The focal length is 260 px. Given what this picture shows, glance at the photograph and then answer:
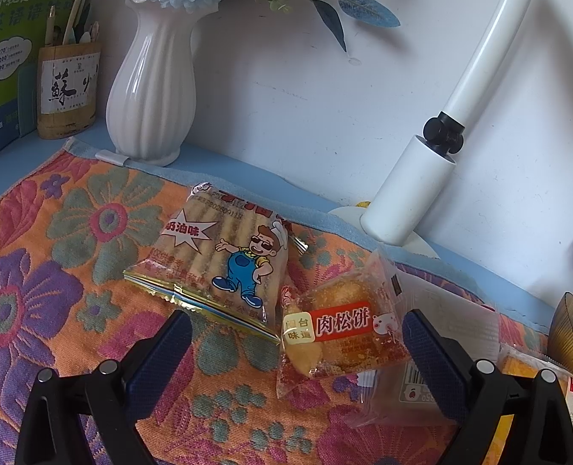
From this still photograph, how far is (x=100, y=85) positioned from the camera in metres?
0.25

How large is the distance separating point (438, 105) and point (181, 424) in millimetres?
327

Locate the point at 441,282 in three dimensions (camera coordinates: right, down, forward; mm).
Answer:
(135, 43, 196)

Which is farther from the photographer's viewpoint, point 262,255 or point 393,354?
point 262,255

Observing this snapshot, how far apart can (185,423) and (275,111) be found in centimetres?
27.5

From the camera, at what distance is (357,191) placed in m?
0.29

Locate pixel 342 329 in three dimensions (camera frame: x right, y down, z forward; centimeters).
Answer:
(2.5, 4.3, 10.9)

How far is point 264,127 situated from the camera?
27.1 cm

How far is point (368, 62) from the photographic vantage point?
0.680 feet

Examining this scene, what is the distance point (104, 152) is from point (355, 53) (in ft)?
0.85

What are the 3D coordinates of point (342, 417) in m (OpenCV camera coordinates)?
(0.030, 0.100, 0.113)

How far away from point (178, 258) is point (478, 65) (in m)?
0.24

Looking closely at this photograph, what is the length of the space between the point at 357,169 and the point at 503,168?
19.1 centimetres

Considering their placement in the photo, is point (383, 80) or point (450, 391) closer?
point (450, 391)

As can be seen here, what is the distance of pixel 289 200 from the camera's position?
267 millimetres

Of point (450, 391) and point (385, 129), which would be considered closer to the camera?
point (450, 391)

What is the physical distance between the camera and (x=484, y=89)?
14.0 cm

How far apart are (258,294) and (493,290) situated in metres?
0.34

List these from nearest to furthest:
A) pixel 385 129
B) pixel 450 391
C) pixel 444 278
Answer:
pixel 450 391 → pixel 444 278 → pixel 385 129

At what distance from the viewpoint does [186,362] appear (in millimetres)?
113

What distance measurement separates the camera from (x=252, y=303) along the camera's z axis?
0.13m

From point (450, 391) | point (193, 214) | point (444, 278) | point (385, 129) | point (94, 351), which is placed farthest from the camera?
point (385, 129)

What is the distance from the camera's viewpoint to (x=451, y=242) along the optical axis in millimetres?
308
